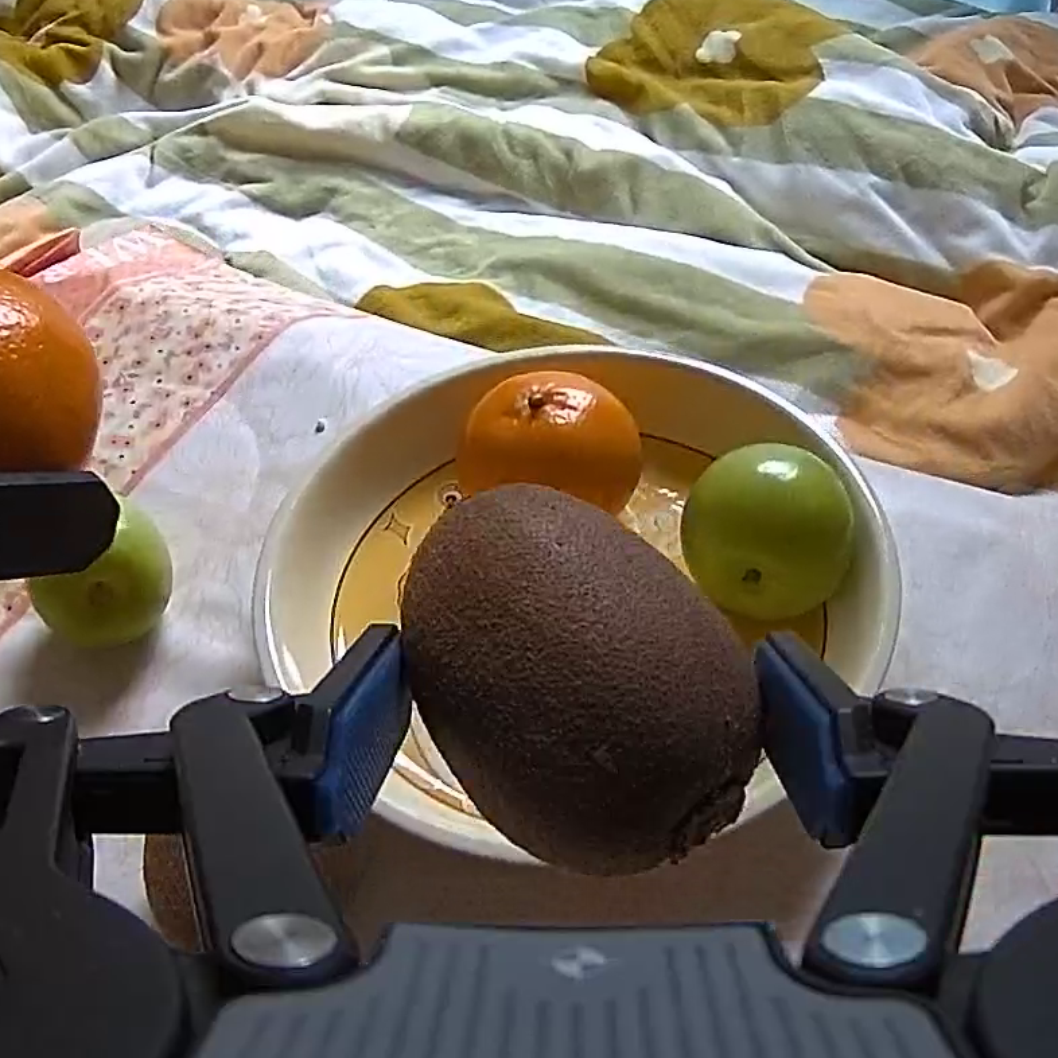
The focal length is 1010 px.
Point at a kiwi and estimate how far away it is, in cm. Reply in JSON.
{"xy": [584, 695], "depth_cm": 12.2}
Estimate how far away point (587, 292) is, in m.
0.756
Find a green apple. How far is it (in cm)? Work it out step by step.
Pixel: (769, 529)
Opposite edges: (708, 465), (831, 598)
Apparent size = sqrt((831 - 708)^2 + (598 - 465)^2) = 181 px
True size: about 5.7 cm
Distance from the camera = focal length * true size / apparent size = 1010 * 5.7 / 181 = 31.8 cm
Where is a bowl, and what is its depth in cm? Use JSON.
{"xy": [871, 555], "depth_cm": 30.5}
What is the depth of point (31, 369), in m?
0.156
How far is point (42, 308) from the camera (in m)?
0.165
